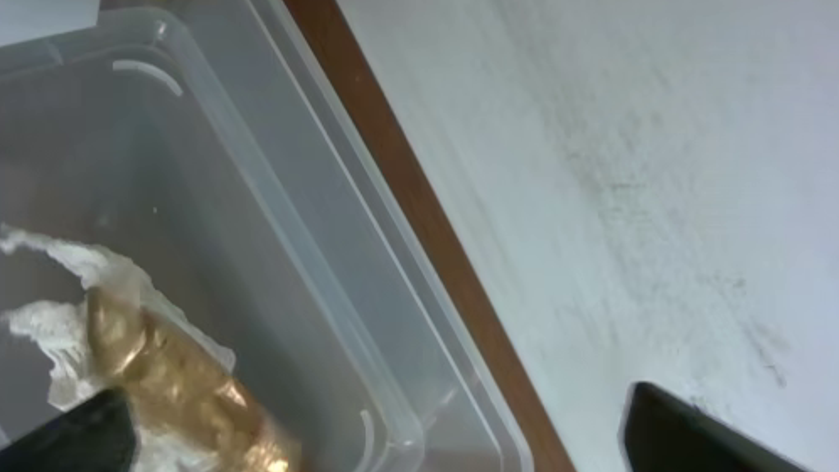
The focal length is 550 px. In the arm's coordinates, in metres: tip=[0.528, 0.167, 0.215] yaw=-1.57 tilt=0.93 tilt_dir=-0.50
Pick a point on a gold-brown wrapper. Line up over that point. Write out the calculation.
Gold-brown wrapper: at (189, 400)
Where the gripper would land: (170, 407)
Gap right in the picture ≈ 0.007 m
Gap up in the picture ≈ 0.003 m
Picture right, in the arm's axes = (cos(yaw), sin(yaw)) = (cos(-1.57), sin(-1.57)) = (0.001, -1.000)
Picture up, in the arm's axes = (-sin(yaw), cos(yaw)) = (1.000, 0.001)
Move = gap right * picture right + gap up * picture up = 0.007 * (0.001, -1.000) + 0.003 * (1.000, 0.001) = (0.003, -0.007) m
Target = tip + move = (0.528, 0.167) + (0.003, -0.007) = (0.531, 0.160) m
Distance to move = sqrt(0.003^2 + (-0.007)^2) = 0.008 m
Lined up already (within 0.02 m)? 0.008 < 0.02, so yes
